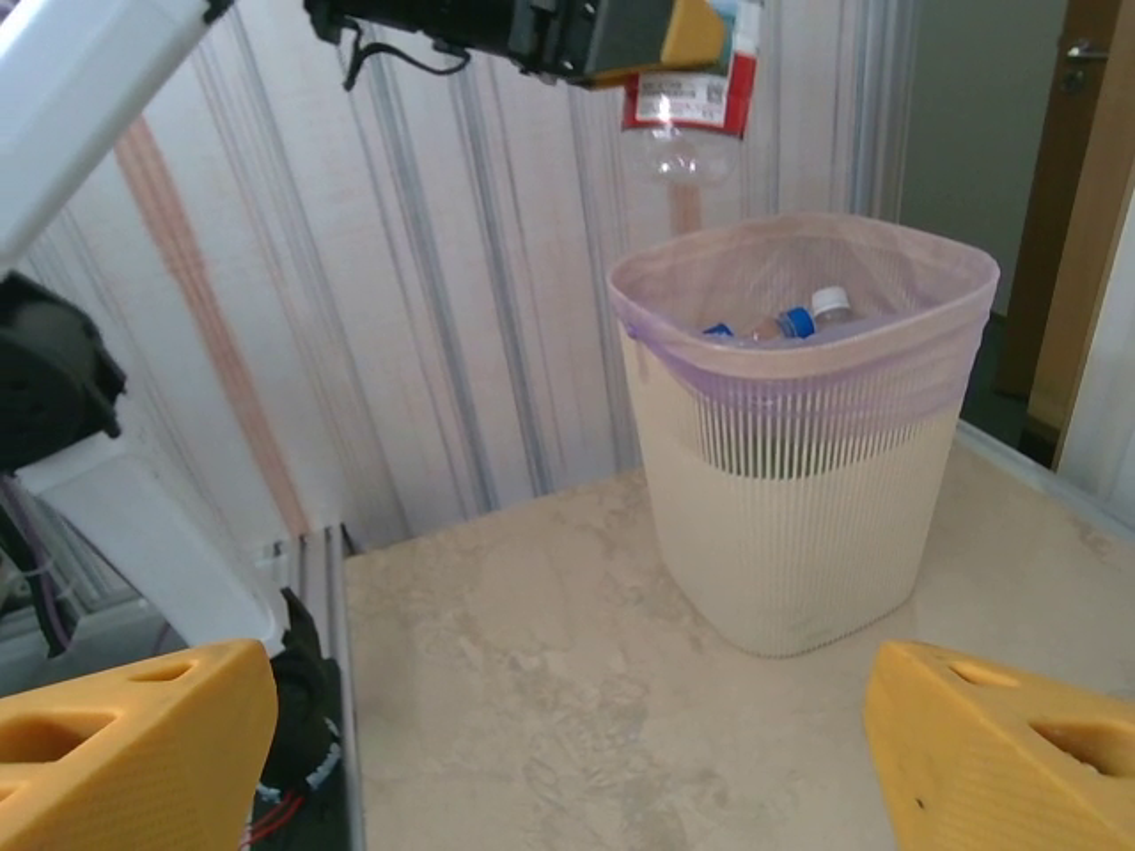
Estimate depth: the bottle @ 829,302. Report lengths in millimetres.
622 mm.

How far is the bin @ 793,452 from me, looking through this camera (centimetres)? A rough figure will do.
47 cm.

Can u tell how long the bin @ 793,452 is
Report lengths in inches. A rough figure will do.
14 in.

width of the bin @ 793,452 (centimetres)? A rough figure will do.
24 cm.

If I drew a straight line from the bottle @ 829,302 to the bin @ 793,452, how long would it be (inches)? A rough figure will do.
8 in.

